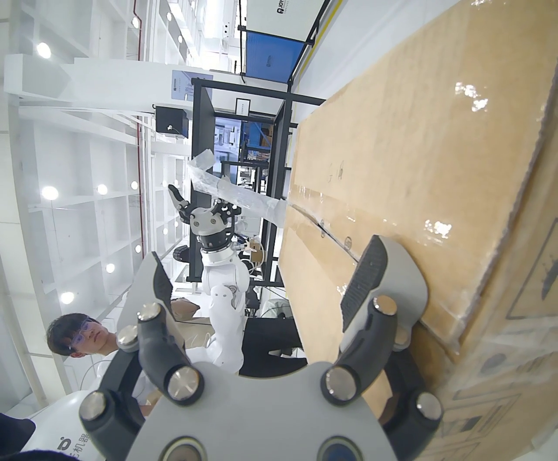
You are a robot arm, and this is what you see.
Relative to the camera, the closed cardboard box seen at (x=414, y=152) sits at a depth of 9.2cm.
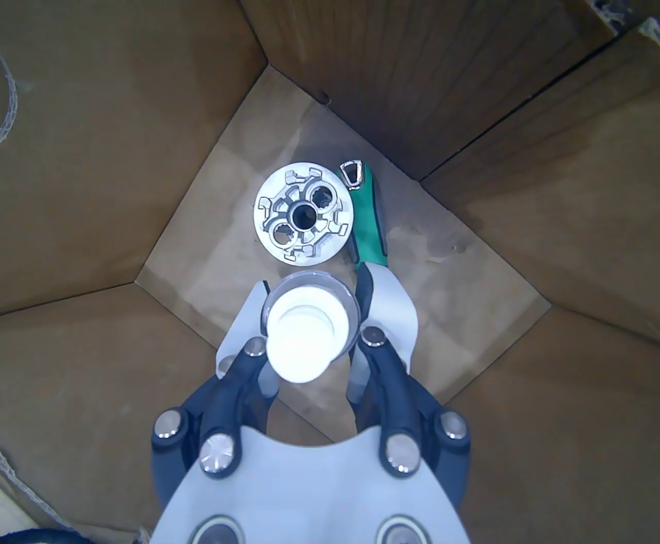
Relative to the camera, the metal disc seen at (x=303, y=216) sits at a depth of 15.3cm.
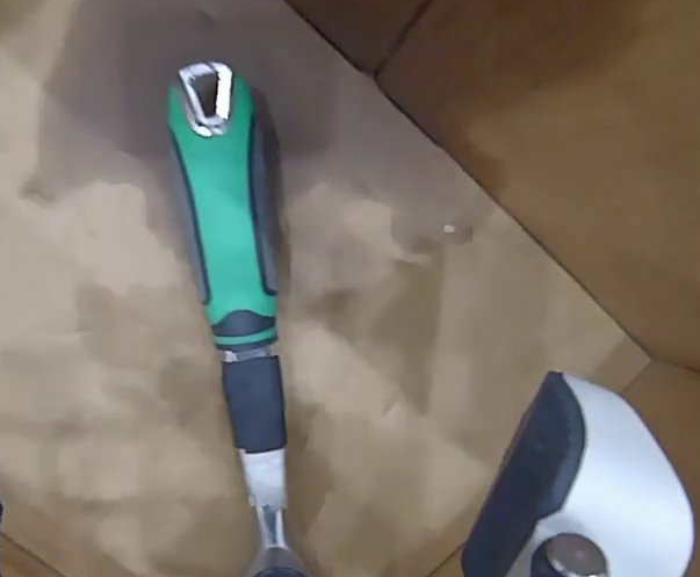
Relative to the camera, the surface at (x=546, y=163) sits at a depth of 15.6cm.
